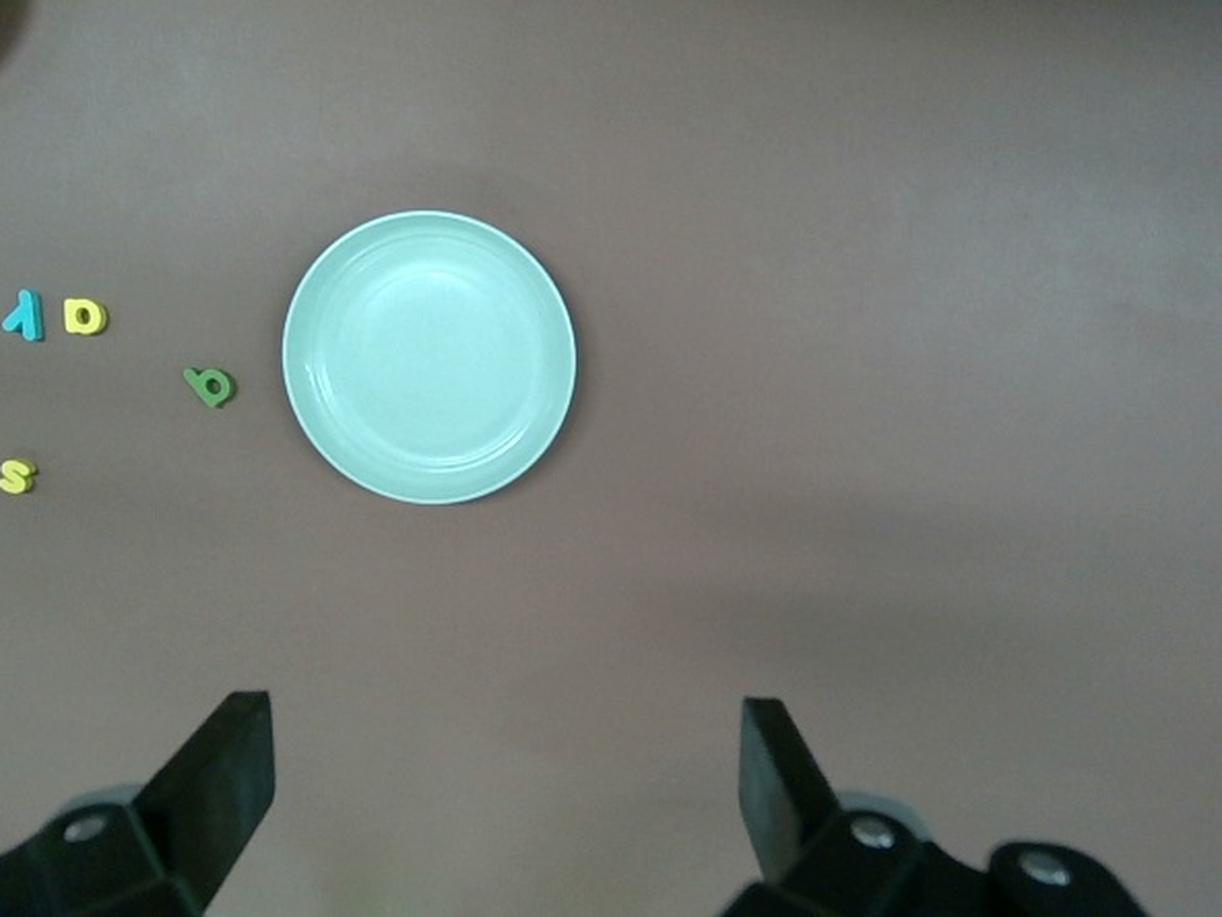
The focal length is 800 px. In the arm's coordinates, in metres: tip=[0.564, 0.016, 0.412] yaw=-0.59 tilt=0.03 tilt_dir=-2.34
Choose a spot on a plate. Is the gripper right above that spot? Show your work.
Plate: pixel (426, 339)
Spot straight below the gripper: (549, 426)
Offset right in the image ≈ -0.086 m
Offset up in the image ≈ 0.059 m
Image right, in the arm's axes = (cos(yaw), sin(yaw)) = (cos(-0.59), sin(-0.59)) = (0.831, -0.556)
Image up, in the arm's axes = (-sin(yaw), cos(yaw)) = (0.556, 0.831)
Move = offset right × image right + offset up × image up = -0.086 × (0.831, -0.556) + 0.059 × (0.556, 0.831) = (-0.039, 0.097) m
Target = tip + move = (0.564, 0.016) + (-0.039, 0.097) = (0.525, 0.113) m
Length of the move = √((-0.039)² + 0.097²) = 0.105 m
Lined up (within 0.02 m)? 0.105 ≥ 0.02, so no
